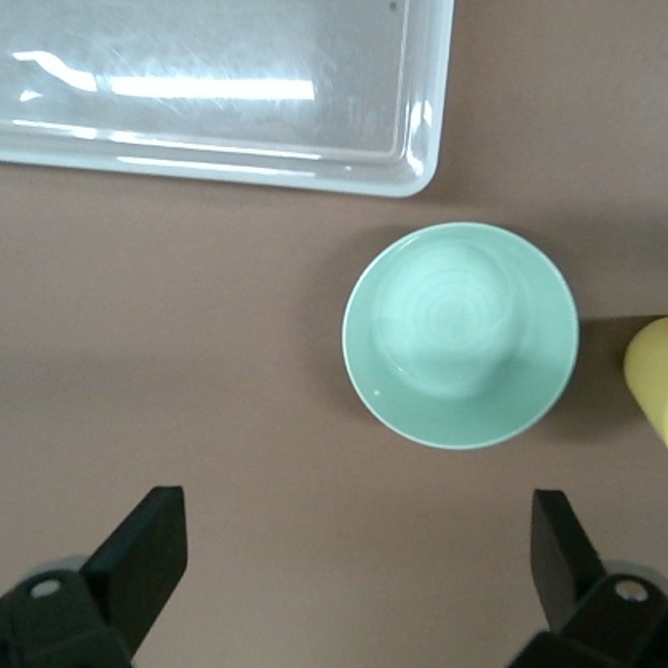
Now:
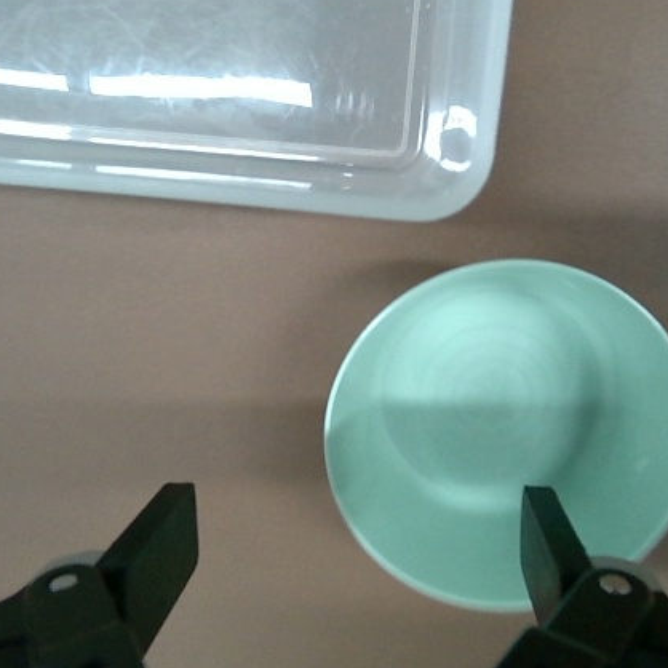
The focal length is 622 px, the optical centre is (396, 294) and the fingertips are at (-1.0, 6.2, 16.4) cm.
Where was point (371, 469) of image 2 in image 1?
[373, 365]
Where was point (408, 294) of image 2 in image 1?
[394, 245]
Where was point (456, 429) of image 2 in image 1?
[429, 340]
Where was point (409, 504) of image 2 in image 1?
[398, 389]
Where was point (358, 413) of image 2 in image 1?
[364, 329]
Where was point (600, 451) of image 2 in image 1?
[524, 354]
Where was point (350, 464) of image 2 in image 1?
[360, 361]
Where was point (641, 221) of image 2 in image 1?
[551, 200]
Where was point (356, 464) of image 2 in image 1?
[364, 362]
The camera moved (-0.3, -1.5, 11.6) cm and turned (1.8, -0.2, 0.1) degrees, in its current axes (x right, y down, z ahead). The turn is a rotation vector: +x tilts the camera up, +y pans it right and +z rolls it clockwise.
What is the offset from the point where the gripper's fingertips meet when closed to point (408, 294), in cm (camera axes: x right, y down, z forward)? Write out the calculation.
Match in image 1: (394, 245)
Lens distortion: small, but there's too little parallax to triangulate reliably
Estimated depth: about 18.7 cm
Right of the camera = (x - centre x) * depth / focal length = (408 - 396) * 18.7 / 622 = 0.4 cm
Down from the camera = (y - centre y) * depth / focal length = (294 - 294) * 18.7 / 622 = 0.0 cm
Offset = (right, down, depth) - fingertips = (0.4, 0.0, 18.7) - (-1.0, 6.2, 16.4) = (1.4, -6.2, 2.3) cm
Between the fingers? no
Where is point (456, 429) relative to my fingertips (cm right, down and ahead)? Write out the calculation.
Match in image 1: (429, 340)
Lens distortion: small
With the camera's turn undone = (429, 340) rotated by (-1.8, 0.2, -0.1) degrees = (431, 360)
Shift in y = 360 - 429 = -69 px
Pixels from centre = 360 - 294 = 66 px
Depth = (focal length * move down - pixels from centre * move ahead) / shift = (622 * (-1.5) - 66 * 11.6) / (-69) = (-933 - 765.6) / (-69) = -1698.6 / (-69) = 24.6 cm
Right of the camera = (x - centre x) * depth / focal length = (456 - 396) * 24.6 / 622 = 2.4 cm
Down from the camera = (y - centre y) * depth / focal length = (429 - 294) * 24.6 / 622 = 5.3 cm
Offset = (right, down, depth) - fingertips = (2.4, 5.3, 24.6) - (-1.0, 6.2, 16.4) = (3.4, -0.9, 8.2) cm
Between the fingers? no
